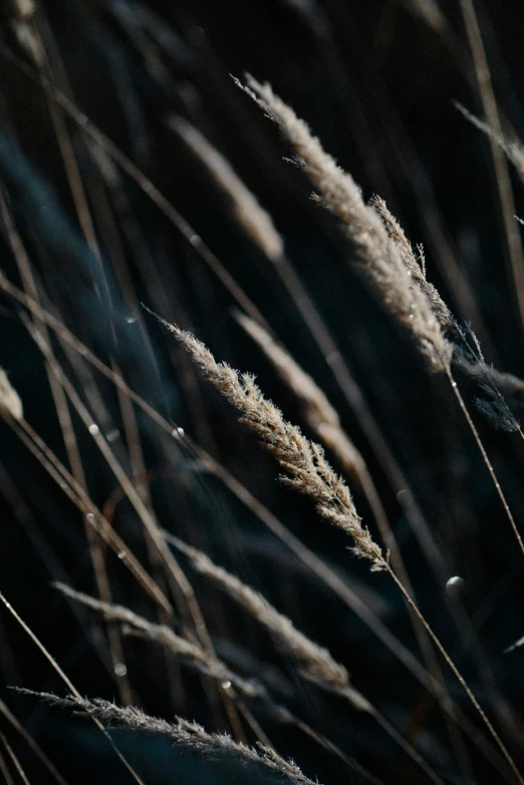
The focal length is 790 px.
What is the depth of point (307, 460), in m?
0.327
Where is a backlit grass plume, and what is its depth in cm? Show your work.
Position in the image: (286, 447)
Opposite edges: (162, 319), (384, 567)
Size in pixels = sqrt((384 - 162)**2 + (567 - 319)**2) = 333 px
Actual size ~ 14.0 cm
Depth = focal length * actual size / size in pixels = 790 * 14.0 / 333 = 33.2 cm
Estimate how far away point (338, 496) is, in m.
0.337
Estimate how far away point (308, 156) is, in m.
0.305
